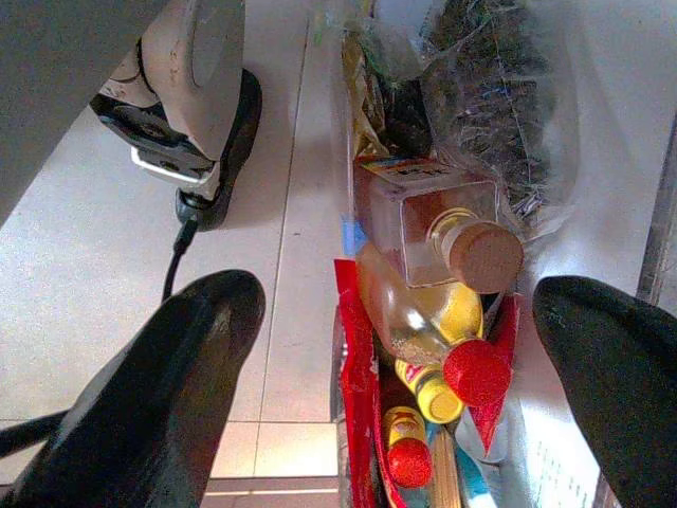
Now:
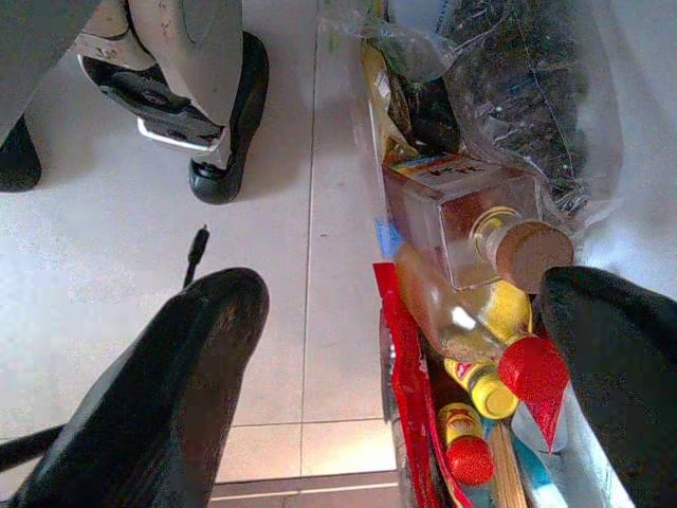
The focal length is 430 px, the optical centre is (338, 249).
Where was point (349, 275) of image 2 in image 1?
[316, 276]
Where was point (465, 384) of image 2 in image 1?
[413, 387]
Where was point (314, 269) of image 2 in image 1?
[281, 267]
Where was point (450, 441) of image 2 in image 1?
[391, 443]
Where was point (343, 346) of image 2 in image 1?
[305, 347]
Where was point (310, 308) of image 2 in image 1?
[274, 306]
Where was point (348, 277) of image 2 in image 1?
[315, 278]
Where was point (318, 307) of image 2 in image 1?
[283, 306]
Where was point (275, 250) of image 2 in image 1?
[243, 245]
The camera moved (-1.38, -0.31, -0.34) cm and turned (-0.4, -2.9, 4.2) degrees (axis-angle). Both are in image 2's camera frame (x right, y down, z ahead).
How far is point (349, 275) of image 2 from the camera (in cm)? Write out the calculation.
In image 1: (316, 276)
Lens distortion: small
Corrected for the turn = (316, 276) rotated by (0.4, 2.9, -4.2) degrees = (340, 274)
Parallax in x = 340 − 349 = -9 px, too small to triangulate
Estimated depth ≈ 65.8 cm
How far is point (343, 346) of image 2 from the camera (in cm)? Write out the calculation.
In image 1: (305, 347)
Lens distortion: small
Corrected for the turn = (305, 347) rotated by (0.4, 2.9, -4.2) degrees = (334, 345)
Parallax in x = 334 − 343 = -9 px, too small to triangulate
Estimated depth ≈ 70.0 cm
